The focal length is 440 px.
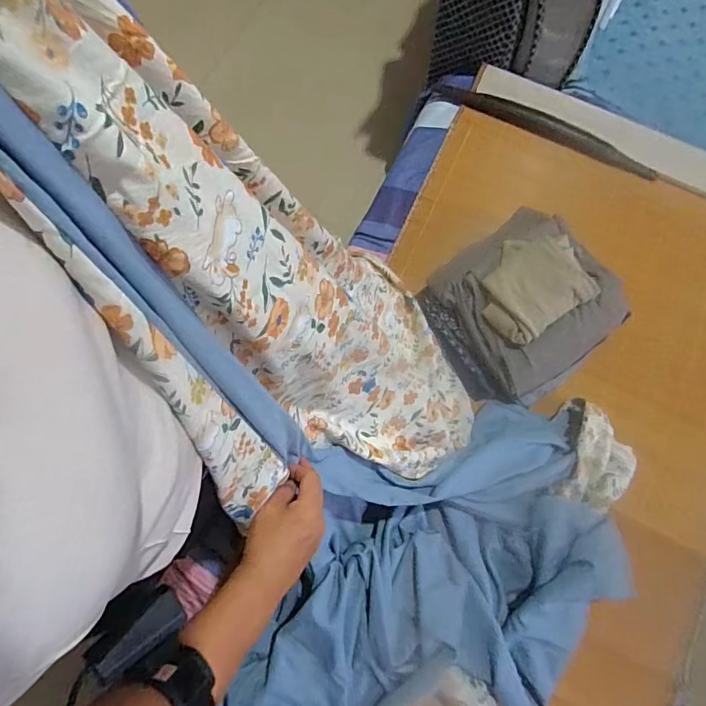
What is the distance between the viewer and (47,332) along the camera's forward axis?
0.198m

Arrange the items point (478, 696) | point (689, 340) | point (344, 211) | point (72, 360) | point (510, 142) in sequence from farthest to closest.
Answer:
point (344, 211) → point (510, 142) → point (689, 340) → point (478, 696) → point (72, 360)

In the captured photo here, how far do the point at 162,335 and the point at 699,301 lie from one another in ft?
3.431

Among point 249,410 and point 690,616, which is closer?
point 249,410

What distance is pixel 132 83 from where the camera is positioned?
0.686 feet

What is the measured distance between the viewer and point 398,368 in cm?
61.9

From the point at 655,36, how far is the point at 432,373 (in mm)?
1074

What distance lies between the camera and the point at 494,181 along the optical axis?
37.81 inches

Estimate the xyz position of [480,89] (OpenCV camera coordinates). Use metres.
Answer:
(0.298, -0.617, 1.034)

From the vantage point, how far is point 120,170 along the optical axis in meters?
0.198

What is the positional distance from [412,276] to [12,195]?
0.803m

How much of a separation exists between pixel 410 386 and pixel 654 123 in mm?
980

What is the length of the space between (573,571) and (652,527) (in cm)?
22.2

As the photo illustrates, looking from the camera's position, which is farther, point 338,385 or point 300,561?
point 338,385

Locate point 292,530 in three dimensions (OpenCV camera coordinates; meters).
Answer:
(-0.063, 0.183, 0.455)

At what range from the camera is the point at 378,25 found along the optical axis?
1570mm

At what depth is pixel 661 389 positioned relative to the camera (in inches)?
34.71

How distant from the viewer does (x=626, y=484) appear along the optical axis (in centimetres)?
75.9

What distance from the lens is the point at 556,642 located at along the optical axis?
696 millimetres

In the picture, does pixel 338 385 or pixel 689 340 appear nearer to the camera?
pixel 338 385

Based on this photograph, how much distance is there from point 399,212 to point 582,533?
703 mm

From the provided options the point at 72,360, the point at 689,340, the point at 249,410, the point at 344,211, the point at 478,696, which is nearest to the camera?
the point at 72,360

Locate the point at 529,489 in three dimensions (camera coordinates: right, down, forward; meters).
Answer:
(0.291, 0.226, 0.729)
